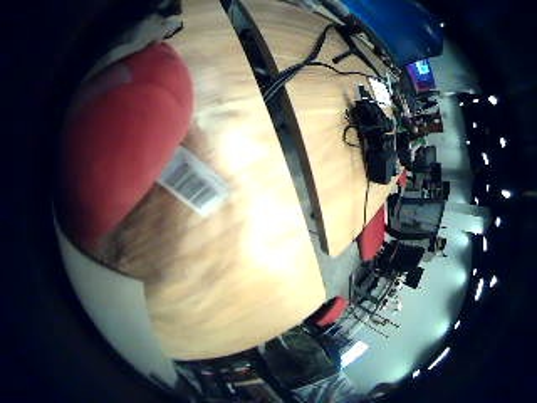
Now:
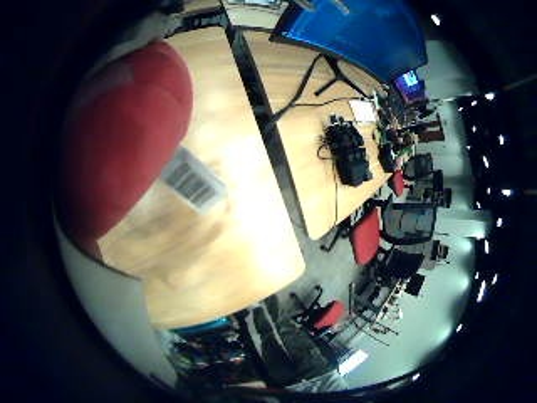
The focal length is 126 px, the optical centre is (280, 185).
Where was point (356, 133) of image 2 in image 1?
[384, 115]
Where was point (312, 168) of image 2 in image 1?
[337, 158]
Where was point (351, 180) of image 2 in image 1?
[385, 177]
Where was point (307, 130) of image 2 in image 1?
[329, 102]
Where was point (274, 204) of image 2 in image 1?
[290, 227]
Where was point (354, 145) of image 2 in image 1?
[386, 130]
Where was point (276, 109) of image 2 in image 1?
[283, 68]
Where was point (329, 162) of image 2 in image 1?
[357, 150]
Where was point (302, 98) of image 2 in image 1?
[319, 61]
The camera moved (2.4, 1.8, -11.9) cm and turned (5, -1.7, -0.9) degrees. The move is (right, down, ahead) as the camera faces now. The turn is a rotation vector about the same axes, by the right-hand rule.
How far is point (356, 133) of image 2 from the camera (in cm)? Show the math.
In image 1: (384, 115)
Lens distortion: too large to triangulate
Estimated depth ≈ 35.8 cm
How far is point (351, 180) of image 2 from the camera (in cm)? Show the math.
In image 1: (385, 177)
Lens distortion: too large to triangulate
Estimated depth ≈ 34.2 cm
